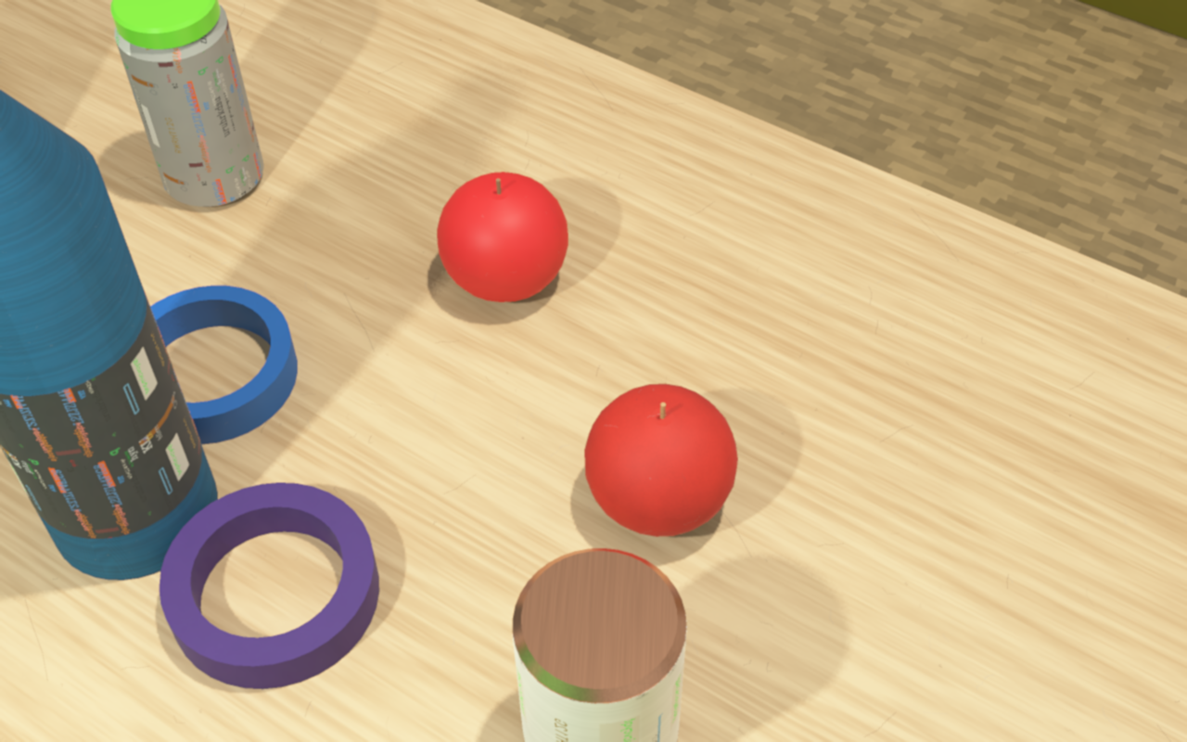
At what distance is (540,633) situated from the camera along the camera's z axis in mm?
607

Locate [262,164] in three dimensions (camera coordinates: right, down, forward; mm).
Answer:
(-214, -133, 937)

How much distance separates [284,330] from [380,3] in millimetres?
337

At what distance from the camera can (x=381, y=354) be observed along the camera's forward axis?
0.847m

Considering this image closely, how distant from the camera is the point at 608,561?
2.062ft

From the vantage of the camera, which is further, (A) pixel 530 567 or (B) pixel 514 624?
(A) pixel 530 567

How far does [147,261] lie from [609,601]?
0.431 m

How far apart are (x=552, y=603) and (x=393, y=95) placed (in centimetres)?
48.8

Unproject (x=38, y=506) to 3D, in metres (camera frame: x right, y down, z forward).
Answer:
(-0.274, 0.067, 0.716)

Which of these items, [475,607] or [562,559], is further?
[475,607]

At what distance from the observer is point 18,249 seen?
22.58 inches

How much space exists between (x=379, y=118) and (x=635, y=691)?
1.691ft

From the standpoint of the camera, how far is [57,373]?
2.052 feet

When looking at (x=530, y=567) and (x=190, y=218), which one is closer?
(x=530, y=567)

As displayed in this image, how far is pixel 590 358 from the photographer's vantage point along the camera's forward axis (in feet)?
2.768

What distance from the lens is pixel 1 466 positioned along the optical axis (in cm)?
79.9

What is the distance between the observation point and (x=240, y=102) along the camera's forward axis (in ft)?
2.901
